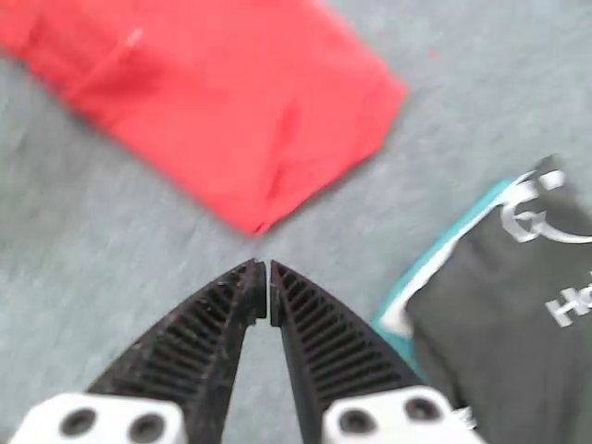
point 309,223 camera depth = 281 mm
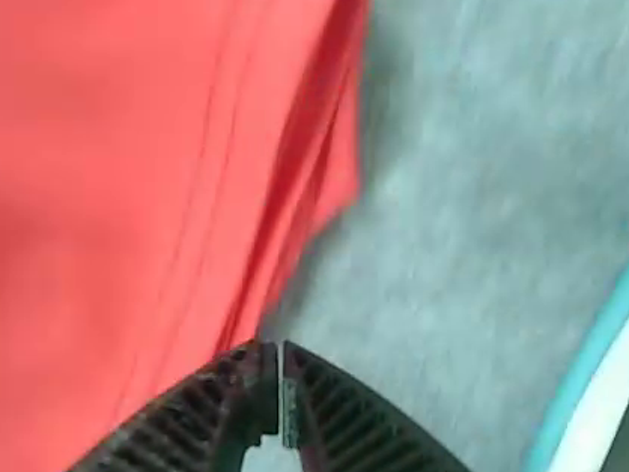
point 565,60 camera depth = 163 mm
